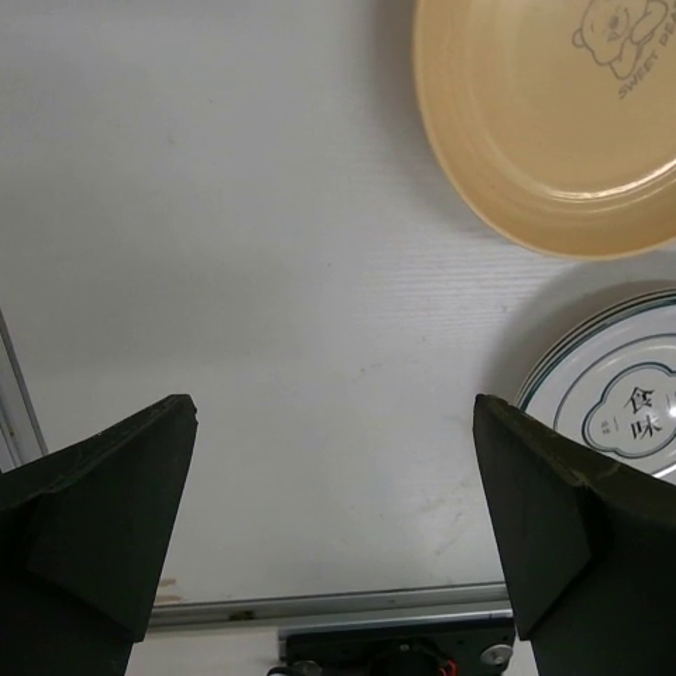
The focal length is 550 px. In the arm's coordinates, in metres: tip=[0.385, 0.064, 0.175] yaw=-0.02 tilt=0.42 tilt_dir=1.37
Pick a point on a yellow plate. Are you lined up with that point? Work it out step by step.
Yellow plate: pixel (596, 127)
Where the gripper would land: (315, 241)
Offset right in the image ~ 0.138 m
Offset up in the image ~ 0.056 m
Image right, in the arm's axes = (cos(yaw), sin(yaw)) = (cos(-0.02), sin(-0.02)) = (1.000, -0.020)
Image up, in the arm's axes = (-sin(yaw), cos(yaw)) = (0.020, 1.000)
Move = offset right * image right + offset up * image up = 0.138 * (1.000, -0.020) + 0.056 * (0.020, 1.000) = (0.139, 0.053) m
Goal = tip + move = (0.385, 0.064) + (0.139, 0.053) = (0.524, 0.117) m
Length of the move = sqrt(0.139**2 + 0.053**2) = 0.149 m
Lined up (within 0.02 m)? 0.149 >= 0.02, so no
